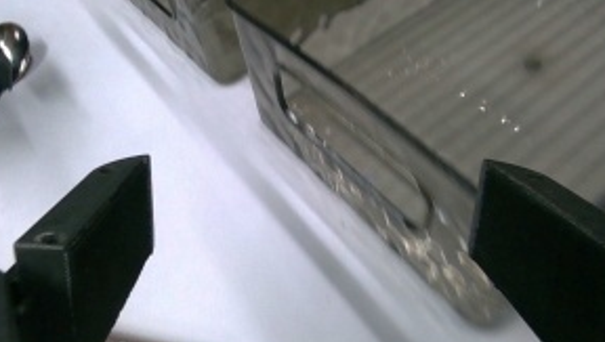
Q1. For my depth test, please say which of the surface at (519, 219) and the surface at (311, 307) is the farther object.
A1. surface at (311, 307)

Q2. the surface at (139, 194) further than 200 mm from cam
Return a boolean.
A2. false

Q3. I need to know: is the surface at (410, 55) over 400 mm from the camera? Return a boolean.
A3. false

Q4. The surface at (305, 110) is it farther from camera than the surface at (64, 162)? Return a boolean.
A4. false

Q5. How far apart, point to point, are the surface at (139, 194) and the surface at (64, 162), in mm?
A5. 186

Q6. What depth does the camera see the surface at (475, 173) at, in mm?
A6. 212

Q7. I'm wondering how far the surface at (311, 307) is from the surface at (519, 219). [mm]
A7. 115

